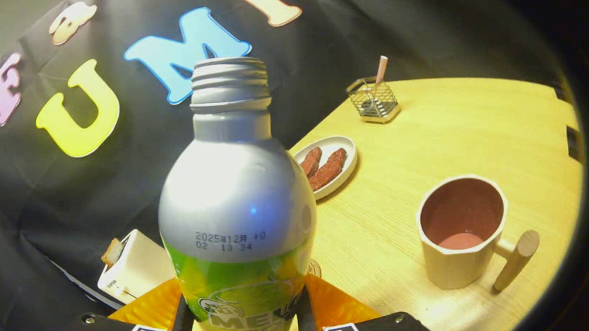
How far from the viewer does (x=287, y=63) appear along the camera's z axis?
0.71 meters

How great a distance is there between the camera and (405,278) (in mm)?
216

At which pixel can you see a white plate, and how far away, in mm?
[349,166], 414 mm

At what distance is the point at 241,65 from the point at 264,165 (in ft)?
0.14

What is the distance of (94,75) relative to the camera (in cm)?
45.0

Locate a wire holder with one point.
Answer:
[373,99]

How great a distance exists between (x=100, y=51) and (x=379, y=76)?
2.619 feet

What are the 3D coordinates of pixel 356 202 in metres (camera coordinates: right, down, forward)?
(0.104, 0.068, 0.369)

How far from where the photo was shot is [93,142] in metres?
0.48

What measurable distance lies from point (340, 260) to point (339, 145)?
30.1 cm

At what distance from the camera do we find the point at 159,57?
1.759ft

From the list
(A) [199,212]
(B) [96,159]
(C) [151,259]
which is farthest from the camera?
(B) [96,159]

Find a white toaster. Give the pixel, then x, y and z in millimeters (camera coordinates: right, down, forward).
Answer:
(133, 265), at (-287, 211, 312)

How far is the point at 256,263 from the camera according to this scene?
7.1 cm

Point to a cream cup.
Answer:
[462,229]

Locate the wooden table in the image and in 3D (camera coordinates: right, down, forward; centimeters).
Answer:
(423, 130), at (26.2, -8.2, 41.0)

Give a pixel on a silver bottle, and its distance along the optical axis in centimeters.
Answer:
(236, 201), 6.9 centimeters

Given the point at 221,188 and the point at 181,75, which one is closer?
the point at 221,188

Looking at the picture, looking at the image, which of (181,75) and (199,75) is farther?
(181,75)

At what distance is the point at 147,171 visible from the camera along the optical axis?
1.865ft

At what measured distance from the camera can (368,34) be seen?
78.6cm

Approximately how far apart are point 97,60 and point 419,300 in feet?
3.10

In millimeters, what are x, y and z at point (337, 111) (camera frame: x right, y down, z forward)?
(148, -207, 749)
